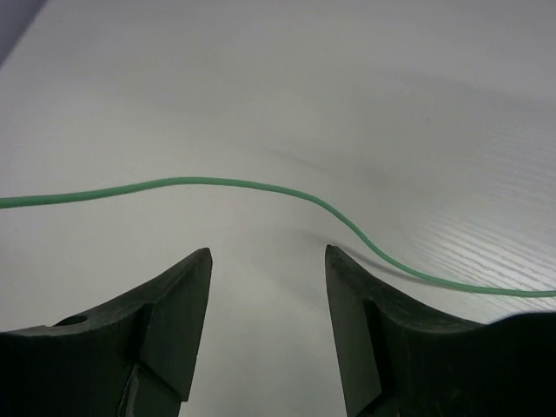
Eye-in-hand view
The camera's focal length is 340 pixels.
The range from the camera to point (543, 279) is 19 centimetres.
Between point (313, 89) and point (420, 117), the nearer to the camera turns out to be point (420, 117).
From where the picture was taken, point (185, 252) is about 28 centimetres away.
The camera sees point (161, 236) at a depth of 29 centimetres.
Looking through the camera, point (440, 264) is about 21 centimetres away.
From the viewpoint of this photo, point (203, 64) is 34 centimetres away.
